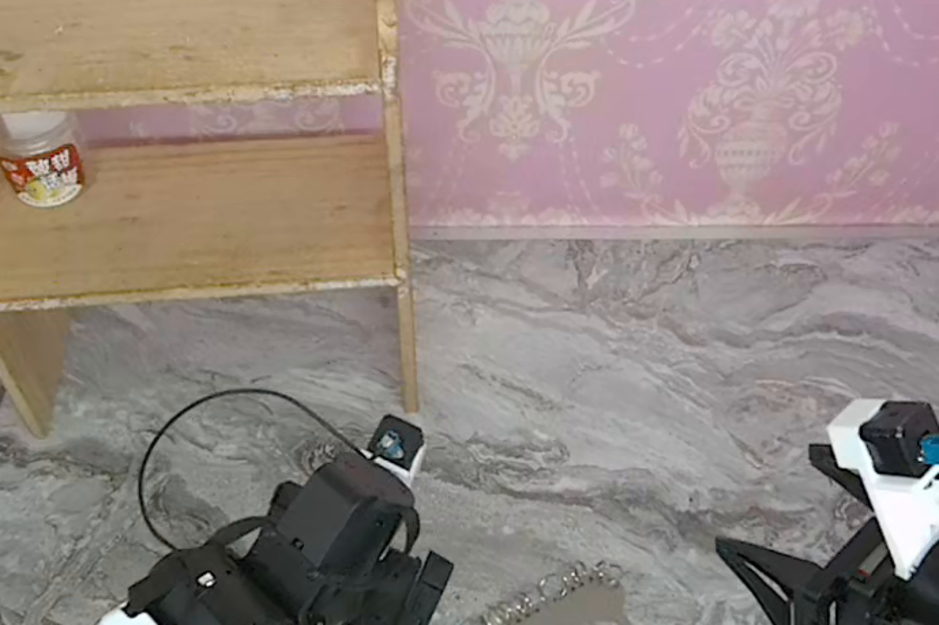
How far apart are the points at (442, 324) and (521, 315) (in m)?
0.091
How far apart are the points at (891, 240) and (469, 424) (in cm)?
58.5
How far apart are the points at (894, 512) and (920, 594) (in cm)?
5.2
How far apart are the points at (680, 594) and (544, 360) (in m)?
0.300
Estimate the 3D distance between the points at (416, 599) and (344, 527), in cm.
16.8
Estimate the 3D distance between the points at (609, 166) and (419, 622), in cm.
66.0
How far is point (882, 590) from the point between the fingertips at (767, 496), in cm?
10.7
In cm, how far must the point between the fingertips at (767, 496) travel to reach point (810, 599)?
10.9
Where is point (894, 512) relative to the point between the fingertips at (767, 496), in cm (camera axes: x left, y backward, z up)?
-3.3, 10.9, 0.9
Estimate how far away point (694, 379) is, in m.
1.099
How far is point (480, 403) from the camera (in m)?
1.077
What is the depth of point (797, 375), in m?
1.104
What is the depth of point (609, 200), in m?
1.240
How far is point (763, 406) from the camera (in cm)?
107.4
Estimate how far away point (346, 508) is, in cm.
57.4
